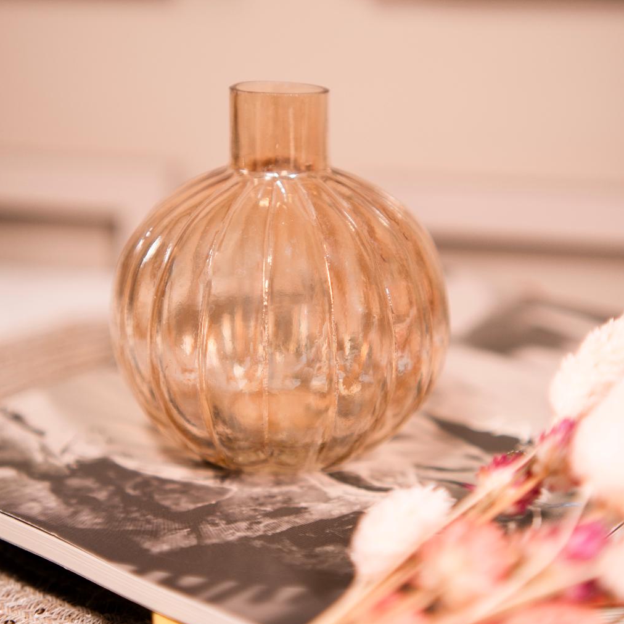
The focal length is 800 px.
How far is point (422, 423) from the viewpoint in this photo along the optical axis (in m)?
0.36

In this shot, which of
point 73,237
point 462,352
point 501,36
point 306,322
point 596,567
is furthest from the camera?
point 73,237

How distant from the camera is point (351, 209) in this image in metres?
0.30

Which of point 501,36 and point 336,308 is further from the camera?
point 501,36

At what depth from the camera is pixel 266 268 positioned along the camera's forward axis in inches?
11.0

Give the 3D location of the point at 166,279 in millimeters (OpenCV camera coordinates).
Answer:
(-53, -12, 291)

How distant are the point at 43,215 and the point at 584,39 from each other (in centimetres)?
43

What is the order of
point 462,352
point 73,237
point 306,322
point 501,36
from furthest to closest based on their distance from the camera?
1. point 73,237
2. point 501,36
3. point 462,352
4. point 306,322

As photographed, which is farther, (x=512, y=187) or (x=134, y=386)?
(x=512, y=187)

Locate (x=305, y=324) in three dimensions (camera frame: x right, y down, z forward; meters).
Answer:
(0.00, 0.00, 0.27)

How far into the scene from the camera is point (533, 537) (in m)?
0.23

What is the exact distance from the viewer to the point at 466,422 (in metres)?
0.36

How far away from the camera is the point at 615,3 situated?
1.75ft

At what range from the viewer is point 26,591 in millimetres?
279

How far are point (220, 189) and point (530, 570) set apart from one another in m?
0.18

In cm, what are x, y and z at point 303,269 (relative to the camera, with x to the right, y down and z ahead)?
(0, -1, 28)

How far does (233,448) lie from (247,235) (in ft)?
0.26

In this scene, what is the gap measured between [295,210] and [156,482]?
0.38 ft

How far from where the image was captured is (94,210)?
2.07 ft

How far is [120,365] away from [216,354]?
5 centimetres

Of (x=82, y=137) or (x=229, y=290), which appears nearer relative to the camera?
(x=229, y=290)

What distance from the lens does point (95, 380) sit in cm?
41

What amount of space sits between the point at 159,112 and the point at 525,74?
274 millimetres
